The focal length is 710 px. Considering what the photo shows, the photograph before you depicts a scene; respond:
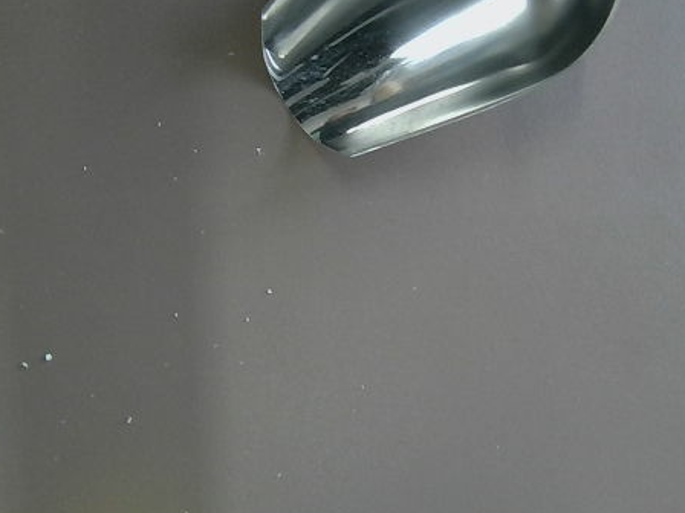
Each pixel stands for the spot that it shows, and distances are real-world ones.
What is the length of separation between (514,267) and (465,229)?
29 mm

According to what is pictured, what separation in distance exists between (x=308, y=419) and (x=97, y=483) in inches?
3.97

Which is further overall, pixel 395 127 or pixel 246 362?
pixel 246 362

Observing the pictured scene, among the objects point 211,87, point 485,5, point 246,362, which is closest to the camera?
point 485,5

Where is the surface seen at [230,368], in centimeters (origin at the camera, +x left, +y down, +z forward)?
(5.1, 5.1, 32.8)

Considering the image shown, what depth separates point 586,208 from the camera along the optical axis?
0.32 m

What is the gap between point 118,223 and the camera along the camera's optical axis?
1.036 ft

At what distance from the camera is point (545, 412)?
33.4 cm

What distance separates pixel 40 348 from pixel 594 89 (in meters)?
0.27

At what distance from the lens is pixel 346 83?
11.40 inches

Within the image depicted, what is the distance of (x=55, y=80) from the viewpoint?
0.30m

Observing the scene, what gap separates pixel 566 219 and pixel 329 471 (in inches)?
6.31

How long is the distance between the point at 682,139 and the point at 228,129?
0.20 meters

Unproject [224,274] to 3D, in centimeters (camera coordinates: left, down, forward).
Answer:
(5.3, 0.8, 32.0)

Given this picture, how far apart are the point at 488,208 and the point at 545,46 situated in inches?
2.99

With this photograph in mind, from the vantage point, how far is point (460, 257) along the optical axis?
32.0 centimetres

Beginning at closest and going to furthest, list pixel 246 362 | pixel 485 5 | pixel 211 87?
pixel 485 5 → pixel 211 87 → pixel 246 362

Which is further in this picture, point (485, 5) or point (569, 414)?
point (569, 414)

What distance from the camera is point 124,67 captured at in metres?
0.30

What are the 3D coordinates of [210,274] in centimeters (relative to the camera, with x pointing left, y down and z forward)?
(5.9, 0.8, 32.0)

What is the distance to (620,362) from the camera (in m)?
0.33

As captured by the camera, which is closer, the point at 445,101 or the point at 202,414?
the point at 445,101

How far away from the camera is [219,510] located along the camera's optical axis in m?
0.34
